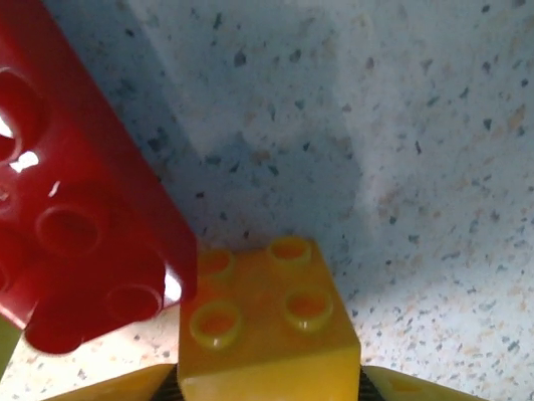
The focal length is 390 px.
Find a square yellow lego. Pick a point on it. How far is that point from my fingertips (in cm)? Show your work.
Where the fingertips would meet: pixel (267, 384), depth ≈ 9.3 cm
Square yellow lego: pixel (269, 372), depth ≈ 6.6 cm
Forward = object depth - fingertip depth = 6.6 - 9.3 = -2.7 cm
Right of the fingertips ≈ 0.0 cm
Down from the fingertips ≈ -1.2 cm
Distance = √(forward² + right² + down²) = √((-2.7)² + 0.0² + (-1.2)²) = 3.0 cm
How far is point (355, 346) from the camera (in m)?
0.066
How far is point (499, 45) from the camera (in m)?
0.071
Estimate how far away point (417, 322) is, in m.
0.114
